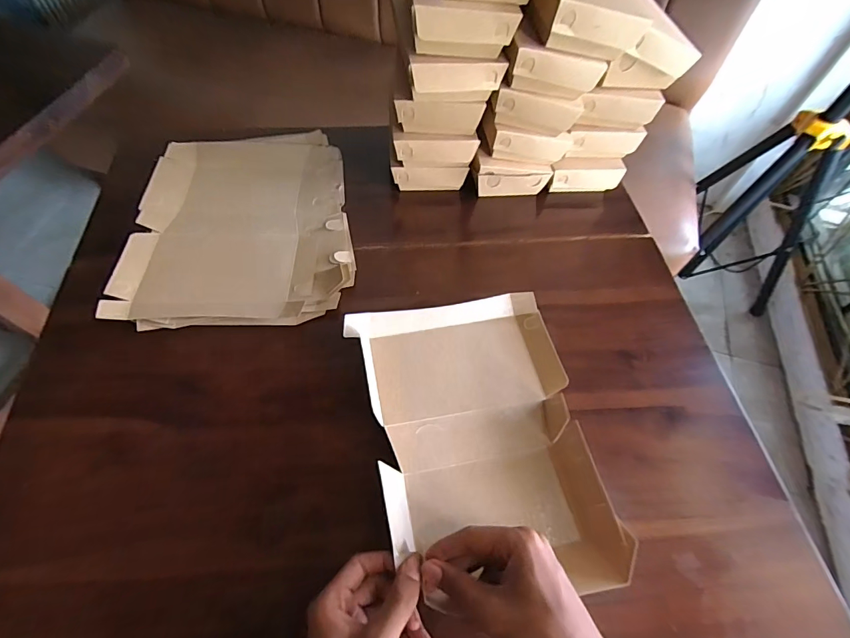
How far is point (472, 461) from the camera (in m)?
0.413
